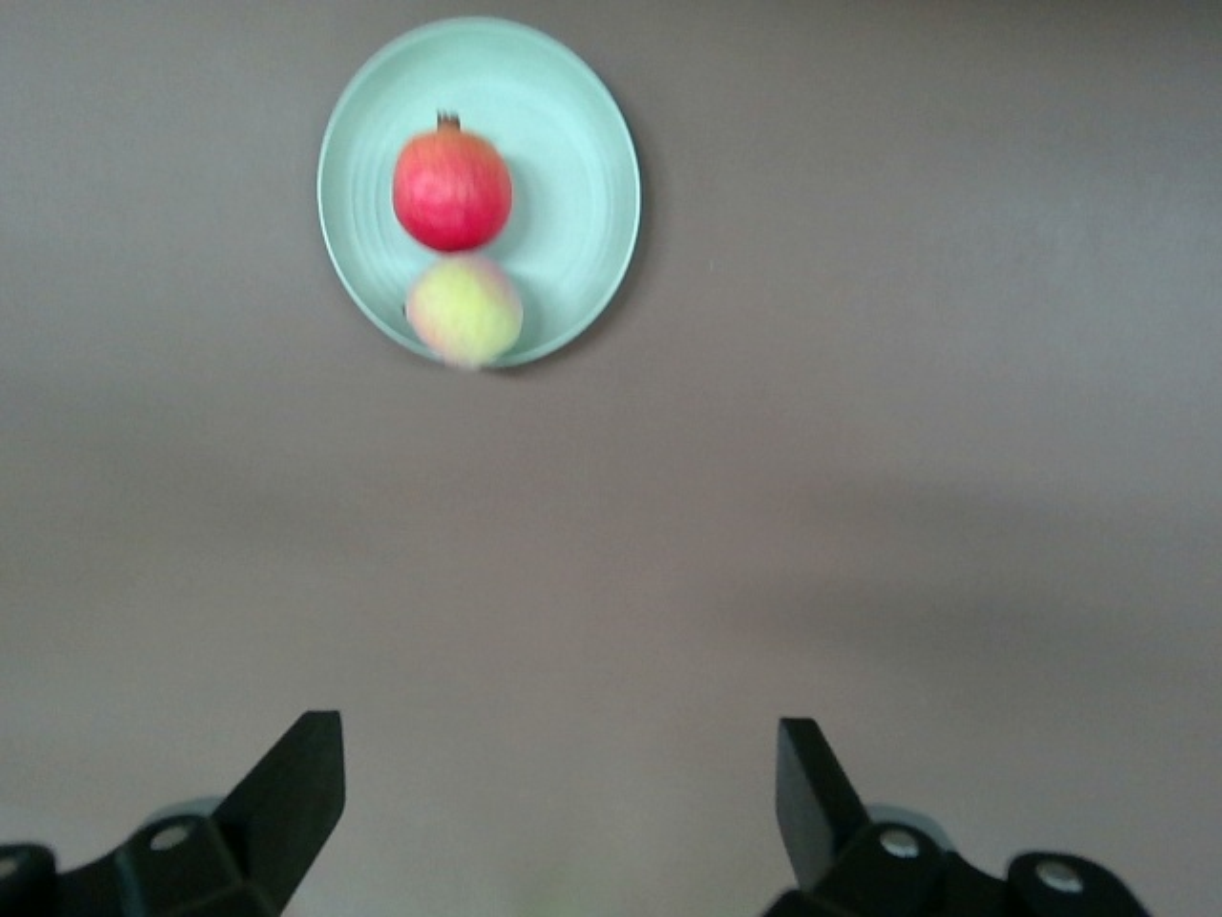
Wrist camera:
Any idea how wide the red fruit is?
=> 7.7 centimeters
What depth would a depth sensor at the camera report for the plate?
=> 51.6 centimeters
From this vantage point, how far off is the red fruit?
=> 47.6 centimeters
